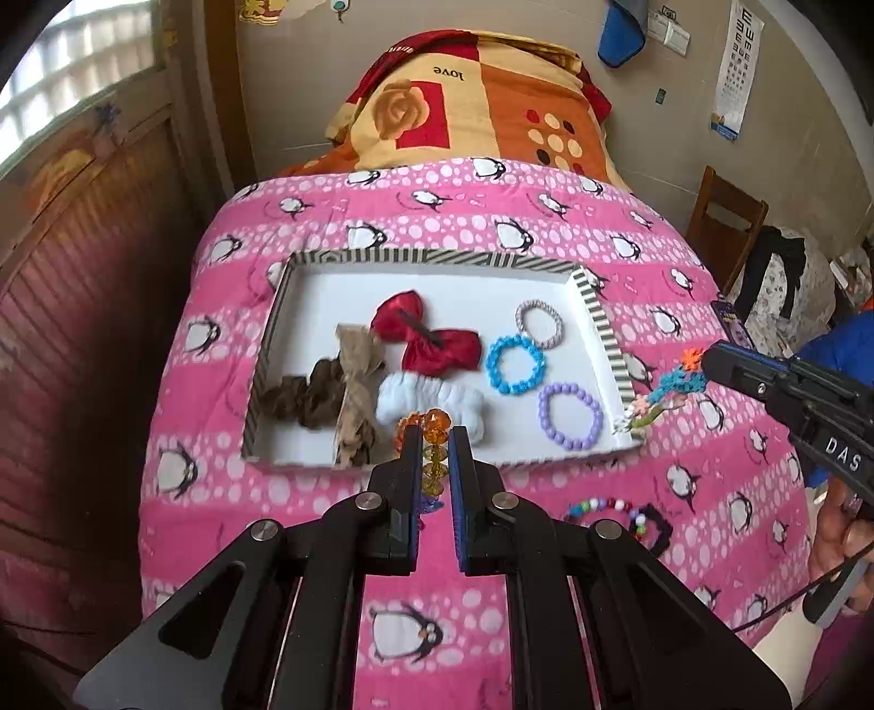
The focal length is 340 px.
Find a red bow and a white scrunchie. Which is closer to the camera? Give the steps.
Red bow: at (432, 353), depth ≈ 29.5 cm
White scrunchie: at (405, 392), depth ≈ 24.1 cm
Depths: 24.1 < 29.5
Answer: white scrunchie
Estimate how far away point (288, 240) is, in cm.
37.0
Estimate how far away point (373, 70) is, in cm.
47.0
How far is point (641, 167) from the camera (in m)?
0.724
